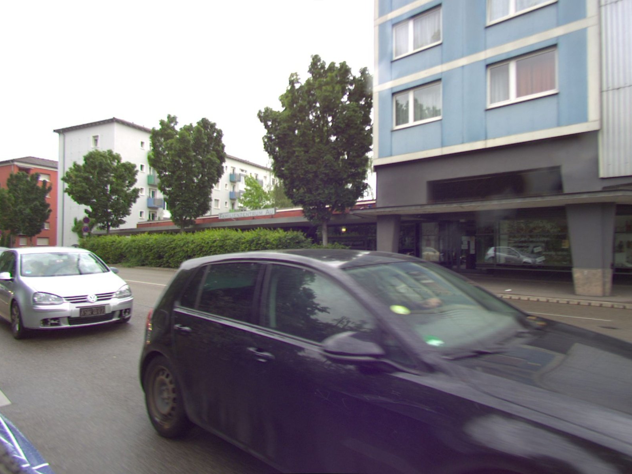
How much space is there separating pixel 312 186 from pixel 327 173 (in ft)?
3.86

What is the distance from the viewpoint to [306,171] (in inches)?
692

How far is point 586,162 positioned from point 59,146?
182ft

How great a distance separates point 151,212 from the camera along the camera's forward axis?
1933 inches

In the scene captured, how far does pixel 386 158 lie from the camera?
1569 cm

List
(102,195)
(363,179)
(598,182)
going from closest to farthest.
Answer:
(598,182), (363,179), (102,195)

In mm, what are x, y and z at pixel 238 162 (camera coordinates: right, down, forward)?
(-12646, -11792, 64547)

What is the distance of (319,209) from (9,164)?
69934mm

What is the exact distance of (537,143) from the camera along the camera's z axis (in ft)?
40.1

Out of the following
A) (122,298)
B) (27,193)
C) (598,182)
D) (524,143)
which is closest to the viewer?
(122,298)

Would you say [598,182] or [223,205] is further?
[223,205]

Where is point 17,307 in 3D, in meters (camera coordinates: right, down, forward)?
(-4.63, 1.07, 6.17)

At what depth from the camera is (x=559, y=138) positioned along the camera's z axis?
1184 cm

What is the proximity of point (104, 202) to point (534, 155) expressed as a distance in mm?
34589

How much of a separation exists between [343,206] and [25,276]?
1334cm

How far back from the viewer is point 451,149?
13880 mm

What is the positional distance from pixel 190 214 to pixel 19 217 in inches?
1341

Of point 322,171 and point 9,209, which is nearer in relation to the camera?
point 322,171

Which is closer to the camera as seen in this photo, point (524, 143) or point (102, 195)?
point (524, 143)

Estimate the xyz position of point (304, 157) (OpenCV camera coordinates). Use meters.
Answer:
(-0.51, -3.61, 18.38)

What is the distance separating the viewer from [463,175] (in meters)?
13.8

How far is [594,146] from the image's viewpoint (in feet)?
36.8

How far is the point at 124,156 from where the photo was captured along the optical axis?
45.8m
